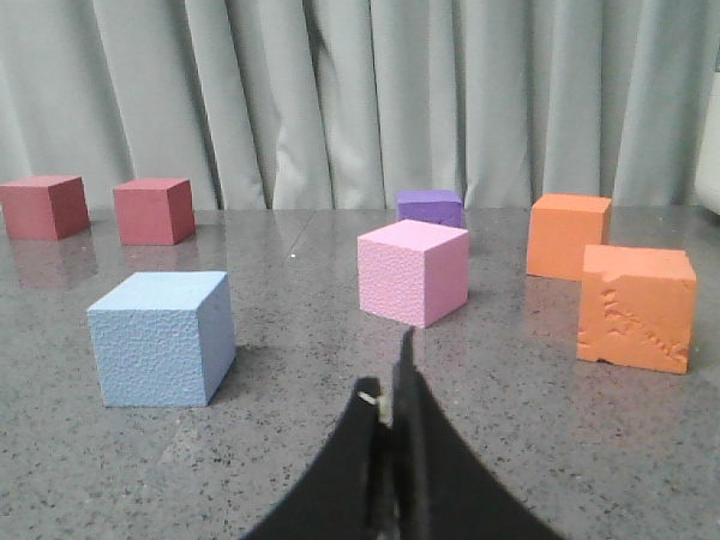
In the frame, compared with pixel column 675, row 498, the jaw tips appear higher.
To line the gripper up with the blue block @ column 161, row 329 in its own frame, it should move 0.123 meters left and 0.078 meters down.
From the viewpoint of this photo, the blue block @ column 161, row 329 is 0.321 meters away.
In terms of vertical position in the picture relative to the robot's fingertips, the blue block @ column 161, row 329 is further up.
